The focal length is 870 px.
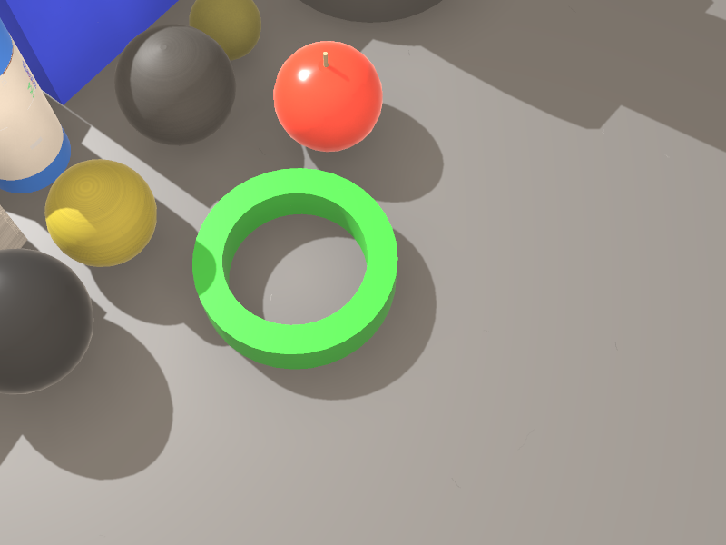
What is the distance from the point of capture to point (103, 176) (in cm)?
44.0

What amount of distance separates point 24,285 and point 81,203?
0.178ft

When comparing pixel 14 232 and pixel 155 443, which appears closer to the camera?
pixel 155 443

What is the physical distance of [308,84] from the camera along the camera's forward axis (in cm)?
46.4

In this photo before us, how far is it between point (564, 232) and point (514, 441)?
0.123 metres

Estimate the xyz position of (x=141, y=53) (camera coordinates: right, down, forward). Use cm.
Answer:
(-11.7, -11.5, 46.0)

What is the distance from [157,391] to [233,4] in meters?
0.223

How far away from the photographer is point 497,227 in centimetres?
48.9

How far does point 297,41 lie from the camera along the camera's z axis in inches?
21.38

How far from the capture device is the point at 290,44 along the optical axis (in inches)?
21.33

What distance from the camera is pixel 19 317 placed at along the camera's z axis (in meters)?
0.396

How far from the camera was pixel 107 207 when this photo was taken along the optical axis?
1.428 feet

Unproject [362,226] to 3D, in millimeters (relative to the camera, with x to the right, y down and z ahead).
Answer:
(0, -24, 463)

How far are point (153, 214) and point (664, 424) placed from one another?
0.284 metres

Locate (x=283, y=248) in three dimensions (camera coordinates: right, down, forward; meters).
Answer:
(-0.044, -0.013, 0.484)

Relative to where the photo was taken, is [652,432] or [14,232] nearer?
[652,432]

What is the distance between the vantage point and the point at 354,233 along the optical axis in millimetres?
481

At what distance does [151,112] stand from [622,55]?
286 millimetres

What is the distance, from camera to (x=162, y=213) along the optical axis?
494 millimetres

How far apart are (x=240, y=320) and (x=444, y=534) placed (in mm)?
145

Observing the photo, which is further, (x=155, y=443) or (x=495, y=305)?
(x=495, y=305)
